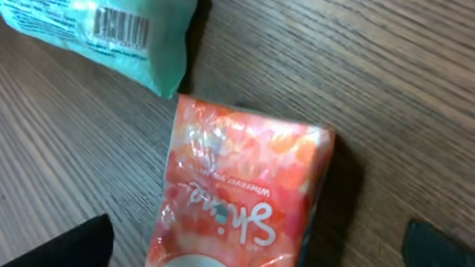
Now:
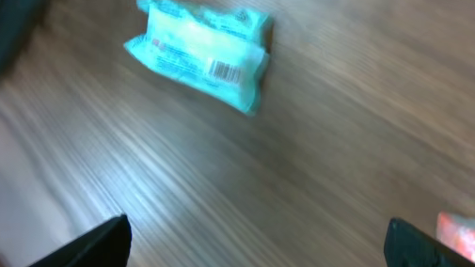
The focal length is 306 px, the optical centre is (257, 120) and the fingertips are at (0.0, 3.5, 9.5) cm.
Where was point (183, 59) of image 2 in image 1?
[52, 9]
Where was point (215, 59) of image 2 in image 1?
[102, 5]
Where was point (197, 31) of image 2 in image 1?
out of view
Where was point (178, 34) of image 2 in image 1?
out of view
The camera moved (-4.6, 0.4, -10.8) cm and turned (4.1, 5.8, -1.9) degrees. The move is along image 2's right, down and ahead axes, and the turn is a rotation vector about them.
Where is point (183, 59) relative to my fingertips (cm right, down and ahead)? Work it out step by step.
Match in image 1: (52, 9)
Lens distortion: small
Without the rotation = (52, 9) rotated by (-4.1, -5.8, 1.9) degrees = (13, 18)
Parallax in x = 13 - 183 = -170 px
Pixels from centre = 13 - 257 = -244 px
Depth = (focal length * move right - pixels from centre * move ahead) / parallax = (306 * (-4.6) - (-244) * (-10.8)) / (-170) = (-1407.6 - 2635.2) / (-170) = -4042.8 / (-170) = 23.8 cm
Right of the camera = (x - centre x) * depth / focal length = (183 - 257) * 23.8 / 306 = -5.8 cm
Down from the camera = (y - centre y) * depth / focal length = (59 - 120) * 23.8 / 306 = -4.7 cm
From the fingertips = (right, down, depth) - fingertips = (-5.8, -4.7, 23.8) - (0.0, 3.5, 9.5) = (-5.8, -8.2, 14.3) cm
Between the fingers? no
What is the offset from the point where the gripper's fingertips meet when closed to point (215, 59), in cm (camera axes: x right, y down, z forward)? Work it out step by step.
Match in image 1: (102, 5)
Lens distortion: small
Without the rotation = (102, 5) rotated by (-4.1, -5.8, 1.9) degrees = (69, 18)
Parallax in x = 69 - 215 = -146 px
Pixels from centre = 69 - 257 = -188 px
Depth = (focal length * move right - pixels from centre * move ahead) / parallax = (306 * (-4.6) - (-188) * (-10.8)) / (-146) = (-1407.6 - 2030.4) / (-146) = -3438 / (-146) = 23.5 cm
Right of the camera = (x - centre x) * depth / focal length = (215 - 257) * 23.5 / 306 = -3.2 cm
Down from the camera = (y - centre y) * depth / focal length = (59 - 120) * 23.5 / 306 = -4.7 cm
From the fingertips = (right, down, depth) - fingertips = (-3.2, -4.7, 23.5) - (0.0, 3.5, 9.5) = (-3.2, -8.2, 14.0) cm
Between the fingers? no
